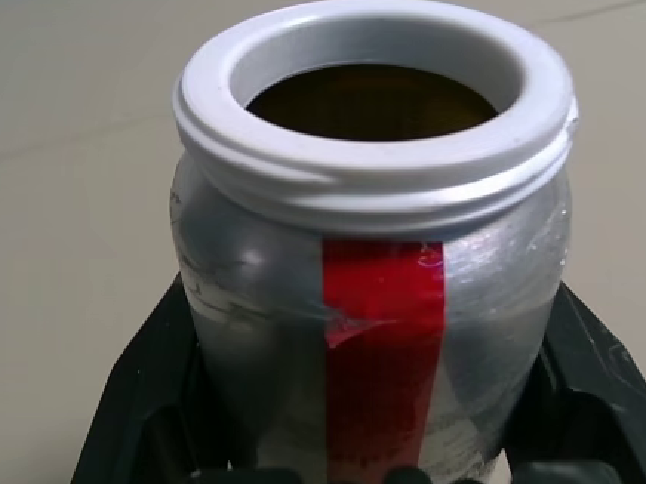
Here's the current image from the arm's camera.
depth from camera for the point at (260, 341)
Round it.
approx. 0.07 m
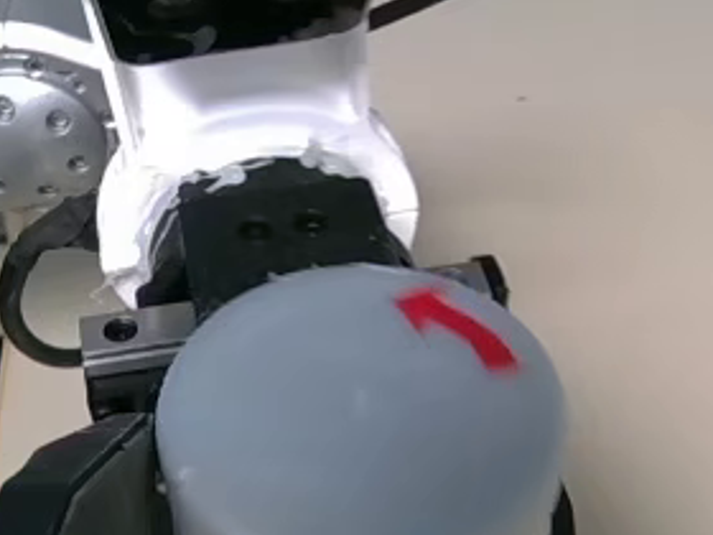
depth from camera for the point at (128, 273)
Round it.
approx. 0.20 m
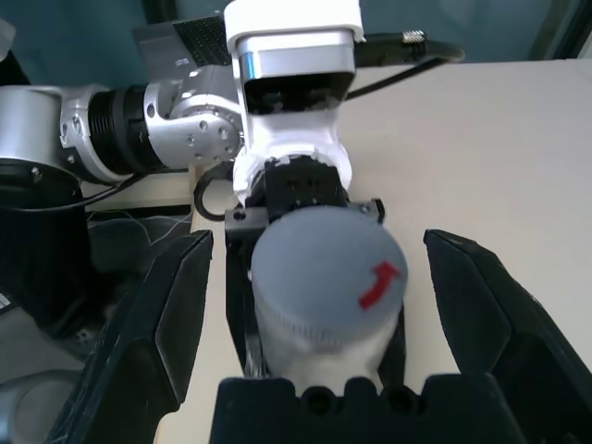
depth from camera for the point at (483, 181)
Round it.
approx. 0.42 m
